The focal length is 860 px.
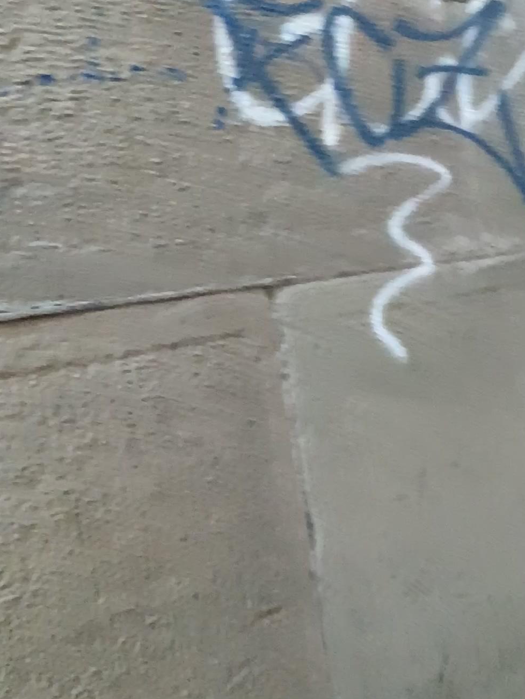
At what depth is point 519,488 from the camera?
167 cm

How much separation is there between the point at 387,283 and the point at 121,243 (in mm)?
509

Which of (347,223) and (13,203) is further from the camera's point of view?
(347,223)

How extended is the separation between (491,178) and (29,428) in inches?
40.9

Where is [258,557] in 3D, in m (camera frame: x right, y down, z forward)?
(-0.01, 0.30, 1.29)

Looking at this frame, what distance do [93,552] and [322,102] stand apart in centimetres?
78

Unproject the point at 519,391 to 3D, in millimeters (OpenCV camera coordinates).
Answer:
(503, 83, 1673)

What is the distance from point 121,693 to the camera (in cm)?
114

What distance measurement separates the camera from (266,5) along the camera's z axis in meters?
1.32

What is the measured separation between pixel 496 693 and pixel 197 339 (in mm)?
898

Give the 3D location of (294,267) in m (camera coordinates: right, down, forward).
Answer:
(0.05, -0.13, 1.36)

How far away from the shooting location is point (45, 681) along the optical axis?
1.08 meters

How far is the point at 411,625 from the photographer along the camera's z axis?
149 cm

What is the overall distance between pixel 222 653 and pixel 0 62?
845 millimetres

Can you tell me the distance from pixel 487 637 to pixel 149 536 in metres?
0.77

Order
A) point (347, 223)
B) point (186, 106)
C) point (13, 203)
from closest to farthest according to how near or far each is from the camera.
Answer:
point (13, 203), point (186, 106), point (347, 223)

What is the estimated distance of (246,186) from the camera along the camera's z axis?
4.22ft

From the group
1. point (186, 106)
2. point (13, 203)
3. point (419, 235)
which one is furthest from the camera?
point (419, 235)

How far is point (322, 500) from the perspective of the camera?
1.38 m

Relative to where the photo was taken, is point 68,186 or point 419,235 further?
point 419,235

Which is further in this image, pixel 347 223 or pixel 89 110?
pixel 347 223

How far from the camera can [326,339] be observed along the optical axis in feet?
4.53

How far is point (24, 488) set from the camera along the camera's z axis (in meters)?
1.07
